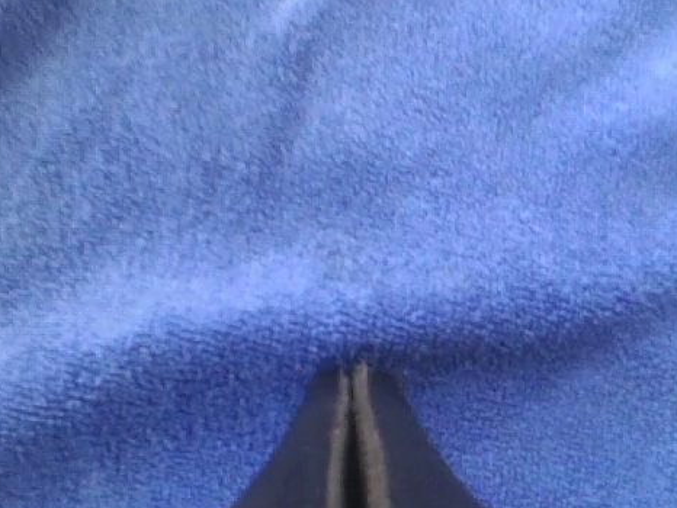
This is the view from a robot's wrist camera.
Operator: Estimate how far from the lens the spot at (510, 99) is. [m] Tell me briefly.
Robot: Around 0.130 m.
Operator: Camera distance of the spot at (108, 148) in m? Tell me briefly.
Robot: Estimated at 0.126 m.
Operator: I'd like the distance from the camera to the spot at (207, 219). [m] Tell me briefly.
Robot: Roughly 0.125 m from the viewpoint.
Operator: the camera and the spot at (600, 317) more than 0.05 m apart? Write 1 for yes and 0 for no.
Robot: 1
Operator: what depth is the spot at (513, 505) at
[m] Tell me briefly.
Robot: The depth is 0.121 m.
